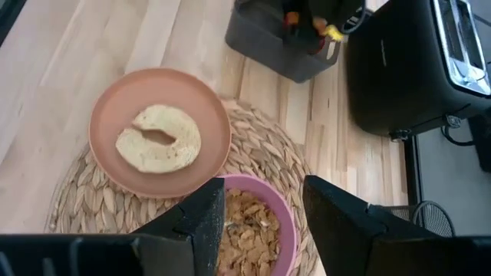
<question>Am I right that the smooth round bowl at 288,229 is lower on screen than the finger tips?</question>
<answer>Yes.</answer>
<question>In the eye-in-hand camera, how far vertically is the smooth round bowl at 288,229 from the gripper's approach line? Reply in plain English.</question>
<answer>Shift 16.4 centimetres down to line up.</answer>
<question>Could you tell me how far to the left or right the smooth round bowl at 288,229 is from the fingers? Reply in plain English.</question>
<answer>4.7 centimetres right to line up with the smooth round bowl at 288,229.</answer>
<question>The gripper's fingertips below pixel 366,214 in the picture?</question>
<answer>No.</answer>
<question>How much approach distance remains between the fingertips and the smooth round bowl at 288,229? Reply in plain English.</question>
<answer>16.3 centimetres from the fingertips.</answer>
